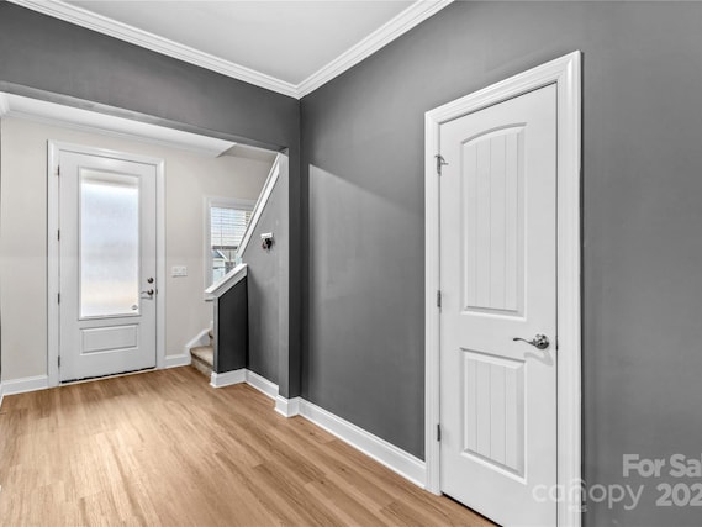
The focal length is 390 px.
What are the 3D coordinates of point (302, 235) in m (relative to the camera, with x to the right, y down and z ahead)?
(-0.41, -0.24, 3.28)

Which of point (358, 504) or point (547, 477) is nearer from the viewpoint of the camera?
point (547, 477)

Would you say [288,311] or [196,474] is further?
[288,311]

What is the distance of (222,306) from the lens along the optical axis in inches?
158

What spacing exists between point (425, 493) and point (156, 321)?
365cm

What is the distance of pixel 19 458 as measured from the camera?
8.37 ft

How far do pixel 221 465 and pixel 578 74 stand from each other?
9.29 feet

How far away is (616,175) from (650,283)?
1.38 ft

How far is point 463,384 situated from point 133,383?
358 cm

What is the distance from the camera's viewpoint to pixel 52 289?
3.94 meters

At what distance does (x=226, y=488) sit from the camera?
222 cm

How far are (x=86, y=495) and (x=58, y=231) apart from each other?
2.86 meters

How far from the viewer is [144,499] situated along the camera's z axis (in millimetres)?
2117

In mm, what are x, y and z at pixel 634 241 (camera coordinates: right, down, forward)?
(1061, -83, 1434)

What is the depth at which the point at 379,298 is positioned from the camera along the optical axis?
2.55 meters

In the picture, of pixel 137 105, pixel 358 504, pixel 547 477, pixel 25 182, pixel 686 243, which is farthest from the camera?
pixel 25 182

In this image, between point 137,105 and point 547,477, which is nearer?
point 547,477

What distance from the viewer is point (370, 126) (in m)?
2.61

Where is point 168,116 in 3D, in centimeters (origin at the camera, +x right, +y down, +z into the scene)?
(-123, -99, 262)

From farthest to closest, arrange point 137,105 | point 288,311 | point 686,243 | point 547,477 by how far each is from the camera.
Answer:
point 288,311, point 137,105, point 547,477, point 686,243

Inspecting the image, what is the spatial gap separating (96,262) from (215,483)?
3014mm

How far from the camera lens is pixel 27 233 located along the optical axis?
3835 mm

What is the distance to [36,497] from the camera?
2127mm
